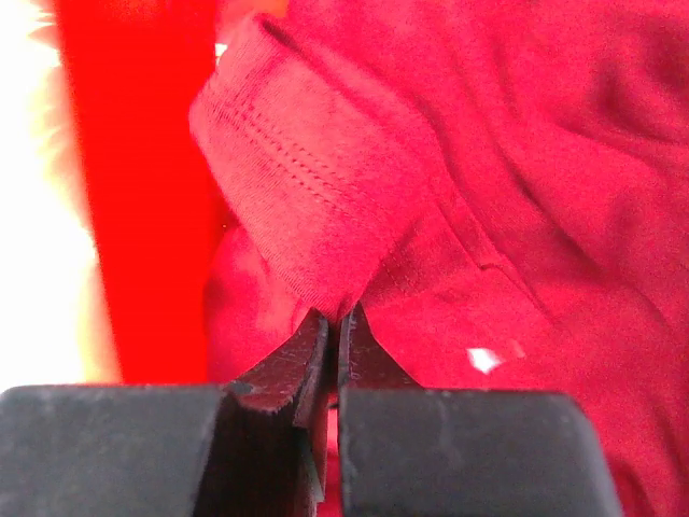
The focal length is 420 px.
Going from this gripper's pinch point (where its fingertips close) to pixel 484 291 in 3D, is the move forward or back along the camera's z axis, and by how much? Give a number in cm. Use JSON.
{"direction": "forward", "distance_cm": 2.2}

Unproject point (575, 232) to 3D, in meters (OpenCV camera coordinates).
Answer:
(0.086, -0.009, 0.162)

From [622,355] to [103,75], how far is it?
213 mm

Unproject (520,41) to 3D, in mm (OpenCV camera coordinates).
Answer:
(60, -77, 150)

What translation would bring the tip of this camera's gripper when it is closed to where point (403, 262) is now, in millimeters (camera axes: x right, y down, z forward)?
(24, -16, 12)

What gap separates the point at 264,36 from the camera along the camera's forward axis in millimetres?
142

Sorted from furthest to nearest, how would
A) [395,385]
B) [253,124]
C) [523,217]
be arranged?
[523,217] > [253,124] > [395,385]

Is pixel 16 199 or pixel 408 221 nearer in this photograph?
pixel 408 221

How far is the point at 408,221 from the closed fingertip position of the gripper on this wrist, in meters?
0.04

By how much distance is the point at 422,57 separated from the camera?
15.3 centimetres

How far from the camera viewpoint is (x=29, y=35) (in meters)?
0.16

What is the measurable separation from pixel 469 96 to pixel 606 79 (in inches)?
1.85

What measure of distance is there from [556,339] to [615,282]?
1.28 inches

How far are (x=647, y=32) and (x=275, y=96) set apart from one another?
12.8cm

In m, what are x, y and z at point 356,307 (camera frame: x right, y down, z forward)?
(0.001, 0.016, 0.134)

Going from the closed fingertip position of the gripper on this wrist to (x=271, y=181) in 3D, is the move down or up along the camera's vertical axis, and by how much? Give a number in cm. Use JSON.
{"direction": "up", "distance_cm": 4.4}

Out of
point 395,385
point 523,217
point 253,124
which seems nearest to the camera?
point 395,385

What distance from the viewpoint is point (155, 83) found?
0.14 meters

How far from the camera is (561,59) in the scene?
14.9cm

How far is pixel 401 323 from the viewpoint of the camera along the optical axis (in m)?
0.17

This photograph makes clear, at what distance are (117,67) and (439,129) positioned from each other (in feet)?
0.36

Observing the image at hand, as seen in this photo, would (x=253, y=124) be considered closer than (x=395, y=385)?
No

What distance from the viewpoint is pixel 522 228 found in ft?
0.55

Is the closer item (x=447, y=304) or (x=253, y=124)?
(x=253, y=124)

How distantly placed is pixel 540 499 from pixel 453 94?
0.15m

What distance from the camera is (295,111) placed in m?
0.14

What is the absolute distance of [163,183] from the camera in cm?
15.1
